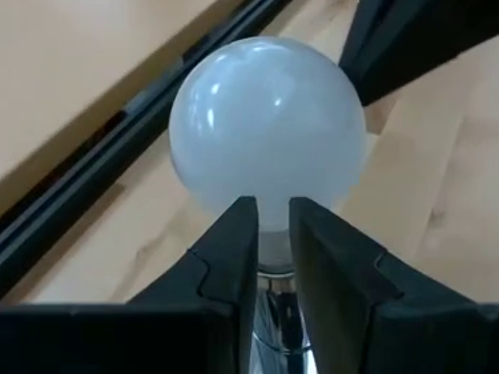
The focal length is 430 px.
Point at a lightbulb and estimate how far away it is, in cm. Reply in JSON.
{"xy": [268, 116], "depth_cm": 11.7}
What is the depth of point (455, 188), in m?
0.257
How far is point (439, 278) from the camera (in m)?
0.218
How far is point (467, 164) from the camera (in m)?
0.268
